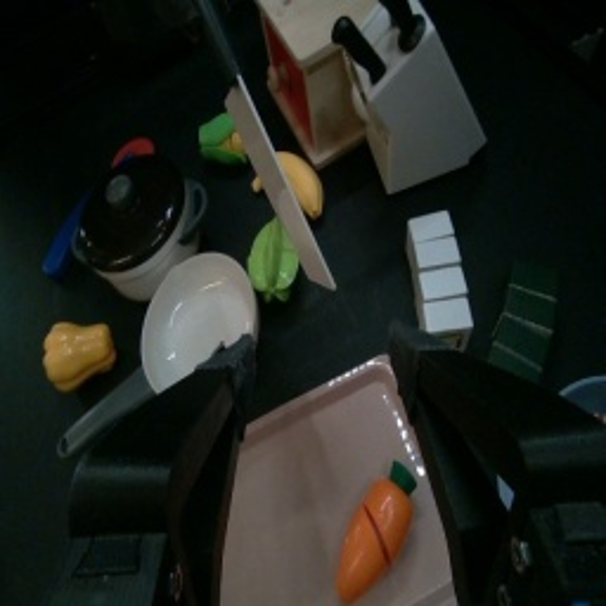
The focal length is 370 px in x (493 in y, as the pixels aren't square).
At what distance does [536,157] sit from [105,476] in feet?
1.478

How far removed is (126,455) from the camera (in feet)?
0.242

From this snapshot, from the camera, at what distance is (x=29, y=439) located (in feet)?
1.177

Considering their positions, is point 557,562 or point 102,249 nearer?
point 557,562

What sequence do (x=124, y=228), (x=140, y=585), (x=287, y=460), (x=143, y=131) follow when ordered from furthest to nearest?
(x=143, y=131) → (x=124, y=228) → (x=287, y=460) → (x=140, y=585)

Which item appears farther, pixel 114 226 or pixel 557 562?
pixel 114 226

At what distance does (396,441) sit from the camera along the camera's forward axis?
304 mm

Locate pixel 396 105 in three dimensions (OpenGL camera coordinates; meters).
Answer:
(0.081, 0.130, -0.328)

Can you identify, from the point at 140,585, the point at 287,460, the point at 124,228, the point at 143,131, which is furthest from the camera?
the point at 143,131

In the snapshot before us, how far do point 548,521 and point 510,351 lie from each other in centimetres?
24.1

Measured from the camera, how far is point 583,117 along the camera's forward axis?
0.401 metres

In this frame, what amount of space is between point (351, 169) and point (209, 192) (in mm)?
172

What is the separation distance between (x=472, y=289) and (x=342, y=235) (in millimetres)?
134

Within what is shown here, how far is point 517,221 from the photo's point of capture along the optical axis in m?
0.365

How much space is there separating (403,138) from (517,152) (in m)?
0.143

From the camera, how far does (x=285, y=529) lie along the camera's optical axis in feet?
0.957

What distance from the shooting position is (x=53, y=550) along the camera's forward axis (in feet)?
1.025

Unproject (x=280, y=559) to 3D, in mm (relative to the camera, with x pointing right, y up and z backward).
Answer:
(-19, -149, -284)

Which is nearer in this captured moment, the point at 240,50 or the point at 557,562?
the point at 557,562

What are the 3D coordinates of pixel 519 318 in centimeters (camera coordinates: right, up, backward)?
(17.0, -1.0, -29.2)

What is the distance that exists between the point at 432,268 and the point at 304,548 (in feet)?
0.662

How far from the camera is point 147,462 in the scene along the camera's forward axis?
0.072m

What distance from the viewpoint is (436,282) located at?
1.036ft
